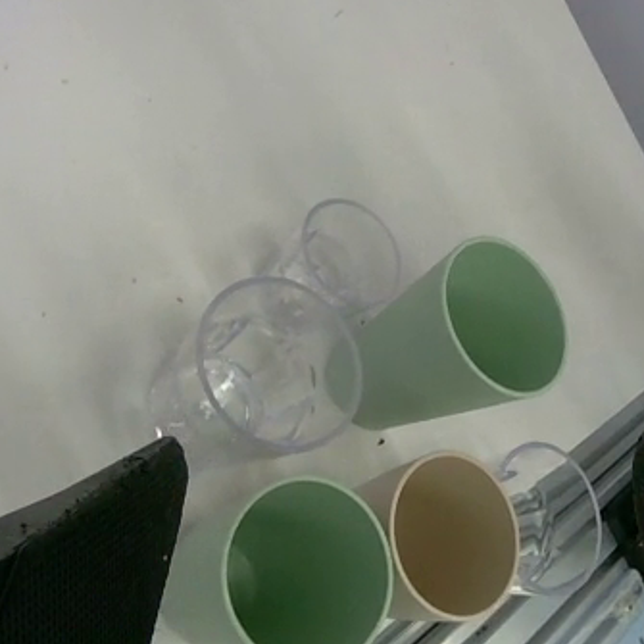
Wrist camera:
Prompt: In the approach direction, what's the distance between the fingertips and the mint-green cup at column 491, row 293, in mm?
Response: 215 millimeters

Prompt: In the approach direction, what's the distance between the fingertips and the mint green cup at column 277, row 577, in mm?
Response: 72 millimeters

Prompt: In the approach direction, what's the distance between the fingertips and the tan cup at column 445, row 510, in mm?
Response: 106 millimeters

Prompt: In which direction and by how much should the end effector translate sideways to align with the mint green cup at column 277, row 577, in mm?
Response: Left: 64 millimeters

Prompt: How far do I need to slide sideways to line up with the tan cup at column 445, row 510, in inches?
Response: Right: 0.8 inches

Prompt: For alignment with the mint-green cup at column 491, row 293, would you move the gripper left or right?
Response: Right

